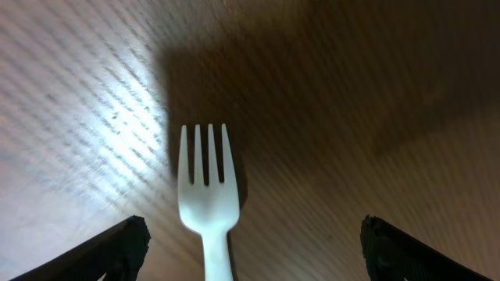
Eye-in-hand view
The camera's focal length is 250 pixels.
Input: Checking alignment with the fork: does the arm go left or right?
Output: Left
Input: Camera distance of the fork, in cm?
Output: 11.0cm
